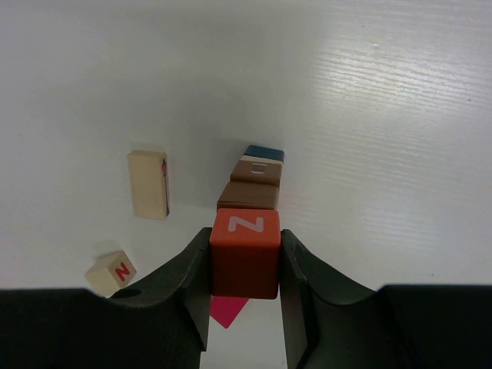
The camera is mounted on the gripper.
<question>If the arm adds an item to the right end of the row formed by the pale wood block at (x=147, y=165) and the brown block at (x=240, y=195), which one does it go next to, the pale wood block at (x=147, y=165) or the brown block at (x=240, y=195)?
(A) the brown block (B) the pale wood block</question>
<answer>A</answer>
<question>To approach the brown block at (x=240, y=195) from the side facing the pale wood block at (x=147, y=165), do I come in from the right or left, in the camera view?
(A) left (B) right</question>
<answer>A</answer>
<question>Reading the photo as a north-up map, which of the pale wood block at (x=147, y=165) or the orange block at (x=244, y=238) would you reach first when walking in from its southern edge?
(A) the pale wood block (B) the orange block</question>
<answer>B</answer>
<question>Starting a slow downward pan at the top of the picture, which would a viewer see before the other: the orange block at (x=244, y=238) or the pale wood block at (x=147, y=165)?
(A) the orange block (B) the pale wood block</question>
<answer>B</answer>
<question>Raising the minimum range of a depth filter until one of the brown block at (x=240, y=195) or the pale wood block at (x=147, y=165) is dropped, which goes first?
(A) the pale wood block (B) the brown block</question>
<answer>B</answer>
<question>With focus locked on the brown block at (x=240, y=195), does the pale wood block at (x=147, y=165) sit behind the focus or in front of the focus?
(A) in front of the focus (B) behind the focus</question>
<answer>B</answer>
